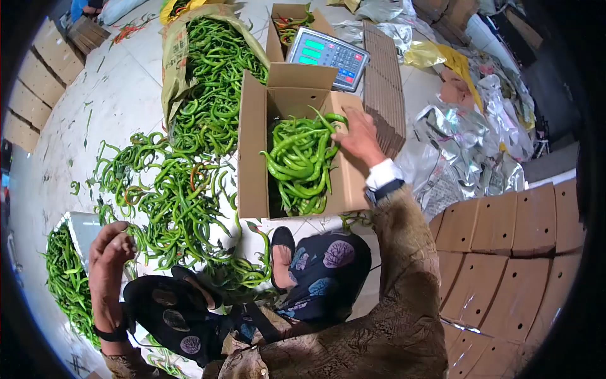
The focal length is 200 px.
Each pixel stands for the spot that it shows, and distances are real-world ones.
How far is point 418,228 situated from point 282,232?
55.1 centimetres

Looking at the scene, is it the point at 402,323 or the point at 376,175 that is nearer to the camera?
the point at 402,323

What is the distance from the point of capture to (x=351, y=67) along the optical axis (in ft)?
1.704

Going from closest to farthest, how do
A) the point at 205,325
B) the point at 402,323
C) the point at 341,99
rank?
the point at 402,323
the point at 205,325
the point at 341,99

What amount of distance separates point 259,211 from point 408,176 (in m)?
0.707

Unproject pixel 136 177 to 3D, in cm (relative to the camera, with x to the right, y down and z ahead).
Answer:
(-70.9, -0.4, 64.6)

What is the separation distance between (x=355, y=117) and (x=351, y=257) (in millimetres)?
280

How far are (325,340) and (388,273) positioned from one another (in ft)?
0.533

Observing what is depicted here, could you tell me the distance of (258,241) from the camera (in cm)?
70.5

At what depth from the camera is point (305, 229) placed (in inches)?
29.99

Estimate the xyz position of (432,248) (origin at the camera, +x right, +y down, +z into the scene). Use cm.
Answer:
(21.9, 11.2, 24.2)

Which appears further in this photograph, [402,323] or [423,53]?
[423,53]

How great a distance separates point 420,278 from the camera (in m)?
0.220

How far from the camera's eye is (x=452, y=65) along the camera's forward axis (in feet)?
4.195

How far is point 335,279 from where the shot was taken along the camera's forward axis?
32.9 cm

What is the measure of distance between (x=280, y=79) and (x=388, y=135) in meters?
0.358

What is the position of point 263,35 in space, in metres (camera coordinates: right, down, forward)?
(-0.201, -0.877, 0.940)

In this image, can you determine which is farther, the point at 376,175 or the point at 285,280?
the point at 285,280

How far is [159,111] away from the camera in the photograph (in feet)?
2.508

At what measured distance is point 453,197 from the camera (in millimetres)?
659

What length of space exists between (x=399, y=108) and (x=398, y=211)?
37.0cm

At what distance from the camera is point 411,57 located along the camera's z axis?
1084 millimetres

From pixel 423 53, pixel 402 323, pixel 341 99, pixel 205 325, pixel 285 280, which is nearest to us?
pixel 402 323
